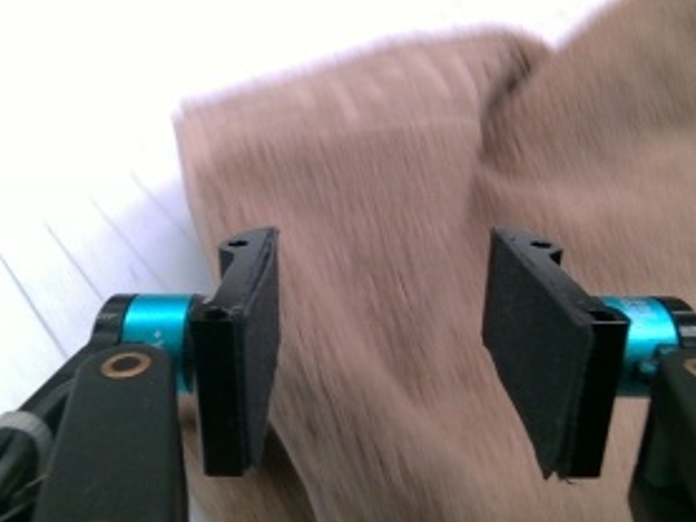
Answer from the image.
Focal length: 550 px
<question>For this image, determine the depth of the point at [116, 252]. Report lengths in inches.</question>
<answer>approximately 8.1 in</answer>
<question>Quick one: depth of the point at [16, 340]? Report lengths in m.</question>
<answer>approximately 0.183 m</answer>
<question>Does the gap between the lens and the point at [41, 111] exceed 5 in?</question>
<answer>yes</answer>
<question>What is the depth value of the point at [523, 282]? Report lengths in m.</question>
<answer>approximately 0.091 m</answer>
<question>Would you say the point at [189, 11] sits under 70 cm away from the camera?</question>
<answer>yes</answer>
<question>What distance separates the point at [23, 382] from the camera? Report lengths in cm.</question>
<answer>approximately 17.5 cm</answer>
